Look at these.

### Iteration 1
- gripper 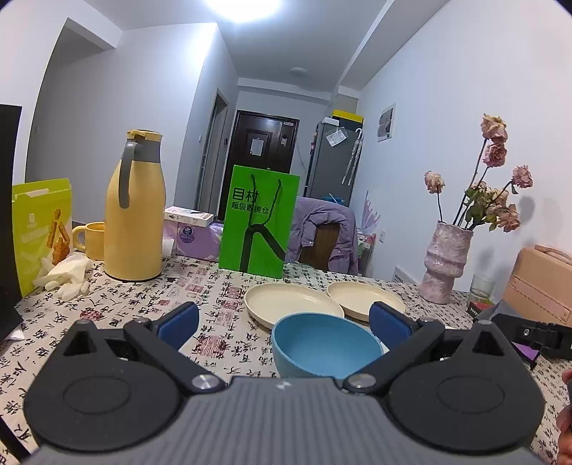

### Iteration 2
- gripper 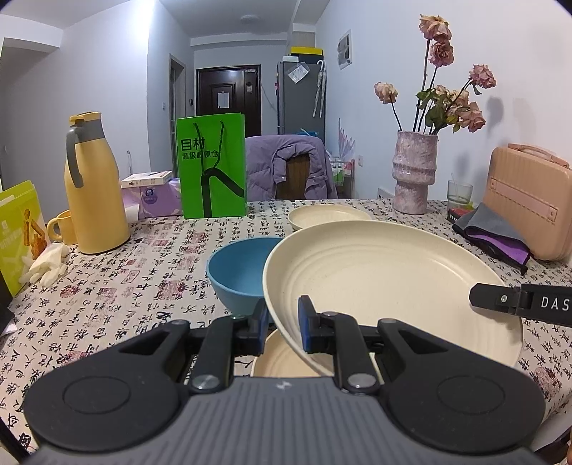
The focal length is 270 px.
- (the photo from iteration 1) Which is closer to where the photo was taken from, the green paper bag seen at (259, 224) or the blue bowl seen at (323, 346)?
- the blue bowl
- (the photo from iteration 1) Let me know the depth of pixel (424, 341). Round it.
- 3 inches
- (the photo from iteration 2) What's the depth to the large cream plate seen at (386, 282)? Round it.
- 9 inches
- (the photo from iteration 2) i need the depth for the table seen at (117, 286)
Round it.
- 16 inches
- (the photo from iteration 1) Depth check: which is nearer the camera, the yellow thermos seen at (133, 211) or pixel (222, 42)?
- the yellow thermos seen at (133, 211)
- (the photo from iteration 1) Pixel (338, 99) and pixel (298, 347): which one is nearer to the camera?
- pixel (298, 347)
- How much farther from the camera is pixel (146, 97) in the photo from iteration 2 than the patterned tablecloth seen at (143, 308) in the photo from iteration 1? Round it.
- 75 inches
